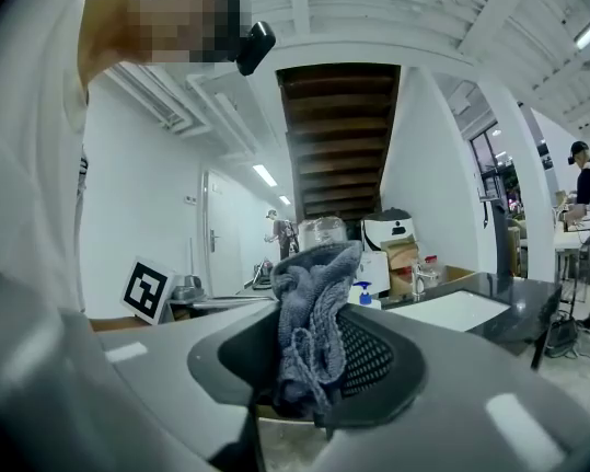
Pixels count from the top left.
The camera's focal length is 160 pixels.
### Which one is closer to the lens, point (429,290) or point (371,209), in this image?
Pretty sure it's point (429,290).

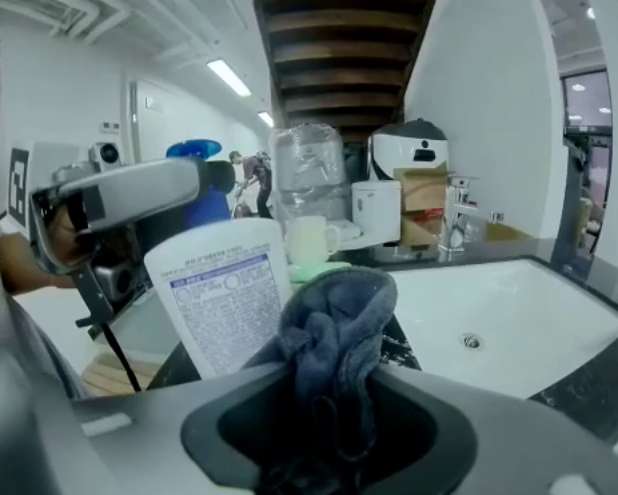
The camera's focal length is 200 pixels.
### Which one is closer to the lens, point (457,171) or point (219,115), in this image?
Pretty sure it's point (457,171).

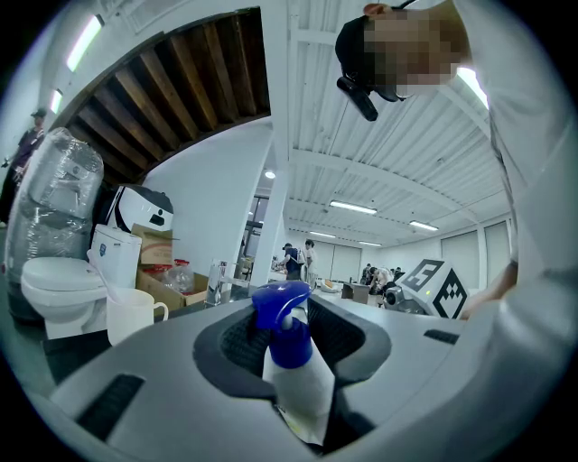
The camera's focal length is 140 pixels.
### Which one is closer to the lens, point (364,122) or point (388,213), in this image?
Pretty sure it's point (364,122).

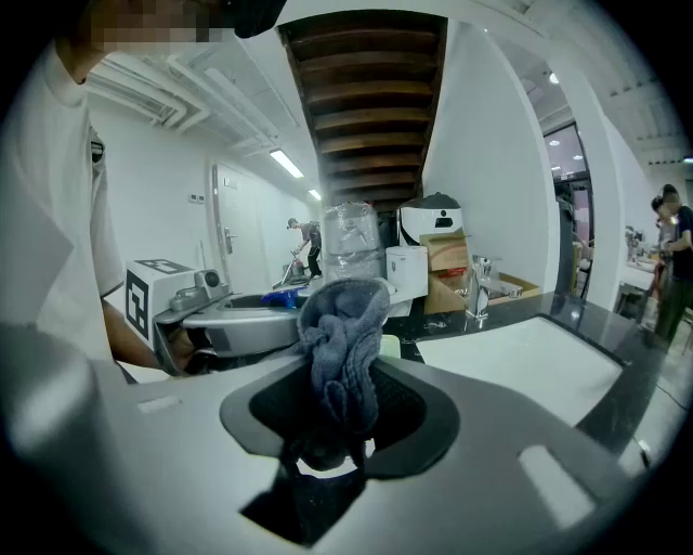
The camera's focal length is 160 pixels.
### Which one is closer to the lens, point (261,313) or the bunched dark grey cloth seen at (340,324), in this image?
Pretty sure it's the bunched dark grey cloth seen at (340,324).

